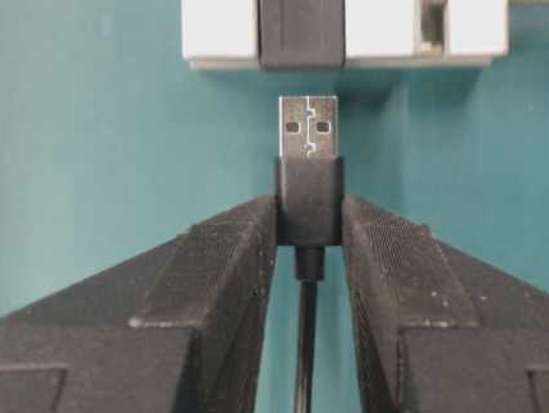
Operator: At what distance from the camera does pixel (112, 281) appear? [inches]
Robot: 4.0 inches
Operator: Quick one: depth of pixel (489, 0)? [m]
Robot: 0.167 meters
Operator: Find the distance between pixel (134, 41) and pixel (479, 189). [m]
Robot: 0.085 meters
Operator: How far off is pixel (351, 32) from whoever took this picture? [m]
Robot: 0.162 meters
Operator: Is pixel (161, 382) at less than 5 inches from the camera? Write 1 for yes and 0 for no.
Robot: 1
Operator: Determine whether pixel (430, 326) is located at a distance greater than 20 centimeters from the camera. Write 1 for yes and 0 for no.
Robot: 0
